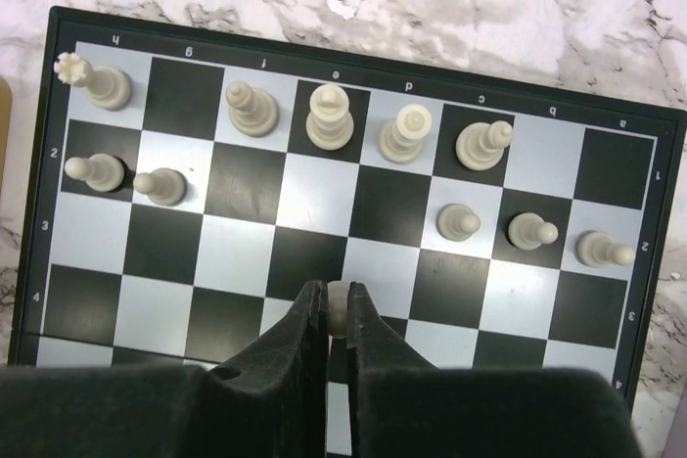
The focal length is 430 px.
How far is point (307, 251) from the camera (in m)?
0.185
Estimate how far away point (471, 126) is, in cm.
17.8
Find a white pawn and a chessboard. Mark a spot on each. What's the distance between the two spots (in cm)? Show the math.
White pawn: pixel (97, 170), depth ≈ 17.3 cm
Chessboard: pixel (255, 165), depth ≈ 18.3 cm
Difference in the image plane ≈ 6.3 cm
Depth difference = 18.3 - 17.3 = 1.0 cm
Distance = √(difference in the image plane² + depth difference²) = √(6.3² + 1.0²) = 6.4 cm
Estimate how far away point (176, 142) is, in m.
0.182
